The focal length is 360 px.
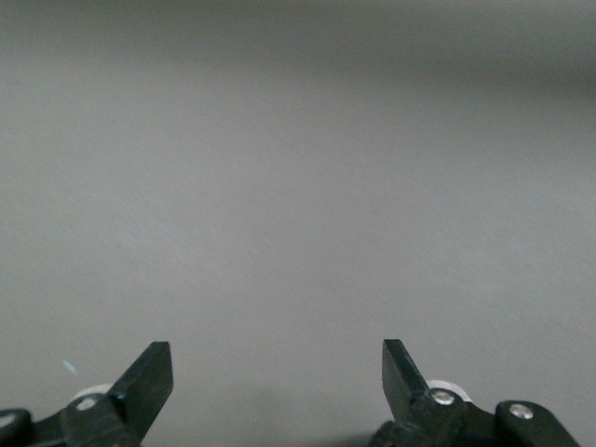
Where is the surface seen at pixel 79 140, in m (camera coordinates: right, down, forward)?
(-0.197, -0.078, 0.318)

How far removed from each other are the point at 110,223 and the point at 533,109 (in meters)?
0.385

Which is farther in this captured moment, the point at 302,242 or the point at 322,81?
the point at 322,81

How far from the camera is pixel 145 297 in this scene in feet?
0.914

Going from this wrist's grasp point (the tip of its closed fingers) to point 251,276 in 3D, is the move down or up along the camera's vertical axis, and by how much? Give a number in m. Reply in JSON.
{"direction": "up", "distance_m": 0.024}

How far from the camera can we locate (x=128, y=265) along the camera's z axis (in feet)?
0.937

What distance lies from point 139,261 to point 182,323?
6.2cm

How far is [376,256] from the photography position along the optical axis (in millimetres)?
288

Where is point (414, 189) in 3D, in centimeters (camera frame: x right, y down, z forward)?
(9.6, -3.2, 30.4)

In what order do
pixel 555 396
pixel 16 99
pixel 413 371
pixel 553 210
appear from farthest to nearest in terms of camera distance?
pixel 16 99
pixel 553 210
pixel 555 396
pixel 413 371

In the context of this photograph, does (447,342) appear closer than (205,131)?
Yes

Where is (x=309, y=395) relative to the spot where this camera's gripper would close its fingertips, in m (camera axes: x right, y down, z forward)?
(0.017, 0.059, 0.094)

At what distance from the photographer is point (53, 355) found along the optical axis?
0.874 feet

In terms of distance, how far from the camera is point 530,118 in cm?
32.4

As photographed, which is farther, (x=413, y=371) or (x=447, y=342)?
(x=447, y=342)

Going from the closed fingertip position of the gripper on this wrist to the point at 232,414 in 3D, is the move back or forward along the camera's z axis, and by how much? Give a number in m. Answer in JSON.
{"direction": "forward", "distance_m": 0.091}

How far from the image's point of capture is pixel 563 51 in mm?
345

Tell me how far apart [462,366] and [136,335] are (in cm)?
24.4

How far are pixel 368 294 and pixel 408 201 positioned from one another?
0.086 meters

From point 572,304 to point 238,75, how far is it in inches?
13.42

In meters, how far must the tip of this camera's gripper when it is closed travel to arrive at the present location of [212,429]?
0.130

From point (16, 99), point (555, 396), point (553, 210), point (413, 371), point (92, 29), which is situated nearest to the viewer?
point (413, 371)

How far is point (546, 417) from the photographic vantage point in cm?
9.4

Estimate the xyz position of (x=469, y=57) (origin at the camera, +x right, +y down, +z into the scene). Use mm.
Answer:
(162, -163, 343)

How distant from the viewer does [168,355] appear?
0.150 meters

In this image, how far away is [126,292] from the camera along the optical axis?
28.0cm
